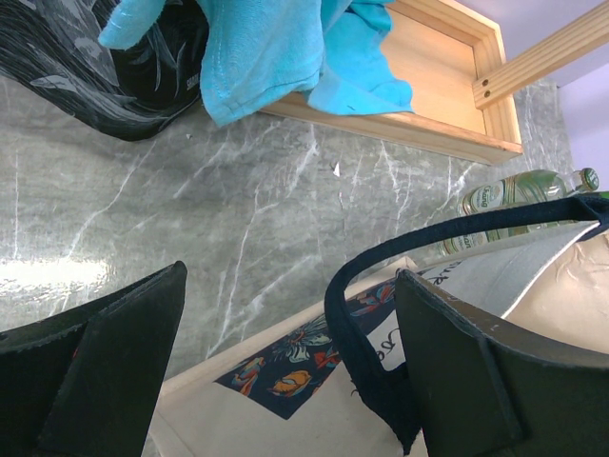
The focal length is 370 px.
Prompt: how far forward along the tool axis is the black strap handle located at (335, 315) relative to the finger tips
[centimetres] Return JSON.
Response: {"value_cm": 2.6}

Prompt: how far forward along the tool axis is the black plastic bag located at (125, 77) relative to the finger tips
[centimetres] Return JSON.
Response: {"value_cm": 12.6}

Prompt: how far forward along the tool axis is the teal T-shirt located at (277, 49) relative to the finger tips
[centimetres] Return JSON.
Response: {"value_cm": 11.2}

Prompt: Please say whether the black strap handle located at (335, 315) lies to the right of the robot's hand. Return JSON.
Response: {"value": true}

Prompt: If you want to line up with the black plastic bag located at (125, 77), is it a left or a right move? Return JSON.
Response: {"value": "left"}

